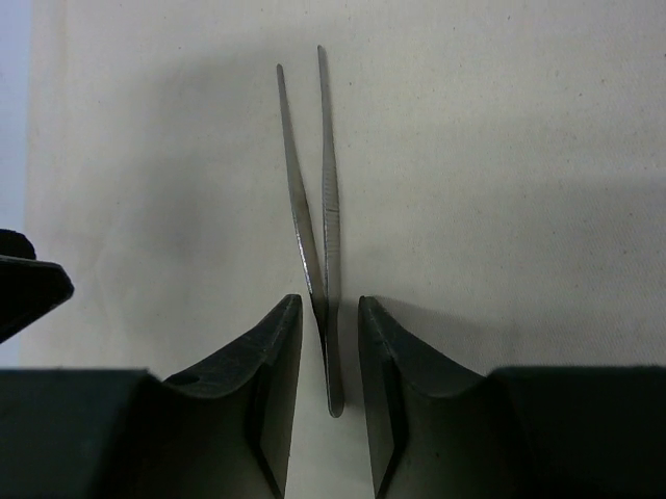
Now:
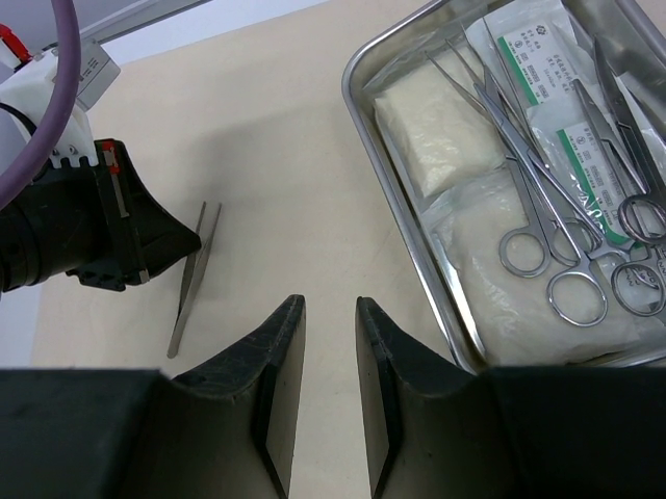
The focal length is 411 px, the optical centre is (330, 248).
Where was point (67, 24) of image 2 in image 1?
moved
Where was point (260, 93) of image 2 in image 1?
out of view
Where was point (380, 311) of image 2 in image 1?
on the gripper
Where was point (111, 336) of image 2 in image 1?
[124, 331]
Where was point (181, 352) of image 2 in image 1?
hidden
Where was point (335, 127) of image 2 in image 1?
out of view
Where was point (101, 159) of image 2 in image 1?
moved
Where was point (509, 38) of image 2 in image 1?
out of view
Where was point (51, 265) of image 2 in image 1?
moved
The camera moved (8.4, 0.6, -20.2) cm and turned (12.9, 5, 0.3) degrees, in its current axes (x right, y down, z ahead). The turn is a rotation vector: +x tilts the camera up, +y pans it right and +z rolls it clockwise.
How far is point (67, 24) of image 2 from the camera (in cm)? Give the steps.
Match in image 1: it moved, so can't triangulate
Depth by eye ~ 14.6 cm
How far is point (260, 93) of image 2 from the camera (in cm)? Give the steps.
Match in image 1: out of view, so can't triangulate
Depth by eye ~ 36.7 cm
